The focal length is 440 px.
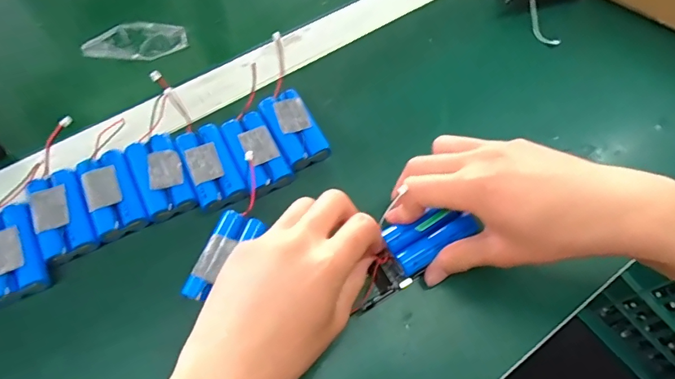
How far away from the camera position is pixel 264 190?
13.09 inches

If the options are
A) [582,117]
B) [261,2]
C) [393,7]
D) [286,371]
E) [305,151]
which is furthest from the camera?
[261,2]

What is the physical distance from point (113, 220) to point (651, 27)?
527mm

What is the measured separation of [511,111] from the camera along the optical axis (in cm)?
40.1

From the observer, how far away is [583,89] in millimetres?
412

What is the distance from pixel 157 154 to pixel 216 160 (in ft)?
0.153

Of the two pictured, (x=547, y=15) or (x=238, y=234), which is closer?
(x=238, y=234)

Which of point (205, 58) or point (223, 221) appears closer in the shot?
point (223, 221)

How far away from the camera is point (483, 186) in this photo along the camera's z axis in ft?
0.850

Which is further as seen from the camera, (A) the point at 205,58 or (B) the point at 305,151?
(A) the point at 205,58

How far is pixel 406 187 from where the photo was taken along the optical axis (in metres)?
0.280

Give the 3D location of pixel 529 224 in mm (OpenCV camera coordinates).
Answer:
(111, 20, 253)

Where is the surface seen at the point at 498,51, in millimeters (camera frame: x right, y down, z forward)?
(157, -134, 423)

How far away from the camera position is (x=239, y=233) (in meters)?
0.307

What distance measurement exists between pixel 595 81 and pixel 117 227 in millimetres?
436

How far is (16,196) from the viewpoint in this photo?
0.314 m

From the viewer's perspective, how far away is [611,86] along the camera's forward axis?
415 millimetres

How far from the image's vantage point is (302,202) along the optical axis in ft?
0.896

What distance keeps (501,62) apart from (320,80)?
17.6cm

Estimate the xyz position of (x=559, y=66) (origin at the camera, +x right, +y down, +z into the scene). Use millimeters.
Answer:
(213, -118, 418)

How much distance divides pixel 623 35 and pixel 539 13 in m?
0.091

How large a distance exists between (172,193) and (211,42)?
0.881 m

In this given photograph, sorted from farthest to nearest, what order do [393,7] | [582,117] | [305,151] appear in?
[393,7] > [582,117] > [305,151]
